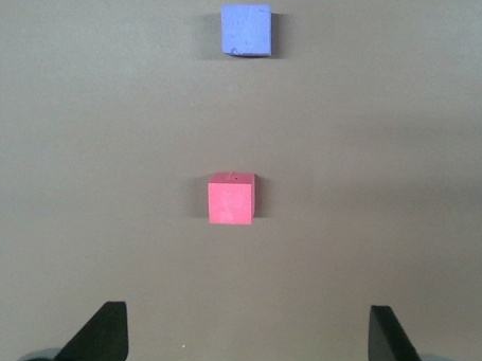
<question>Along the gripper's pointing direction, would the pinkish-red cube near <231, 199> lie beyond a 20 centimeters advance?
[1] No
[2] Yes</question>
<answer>2</answer>
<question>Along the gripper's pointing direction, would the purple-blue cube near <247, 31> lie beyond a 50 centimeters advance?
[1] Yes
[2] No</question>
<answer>2</answer>
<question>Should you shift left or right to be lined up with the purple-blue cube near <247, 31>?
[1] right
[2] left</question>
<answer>2</answer>
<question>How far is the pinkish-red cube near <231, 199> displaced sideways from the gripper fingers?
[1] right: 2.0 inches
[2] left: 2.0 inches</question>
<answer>2</answer>
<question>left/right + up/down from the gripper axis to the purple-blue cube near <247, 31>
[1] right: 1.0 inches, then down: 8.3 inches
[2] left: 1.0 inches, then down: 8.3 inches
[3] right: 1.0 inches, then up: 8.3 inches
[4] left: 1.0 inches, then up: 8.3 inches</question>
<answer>4</answer>
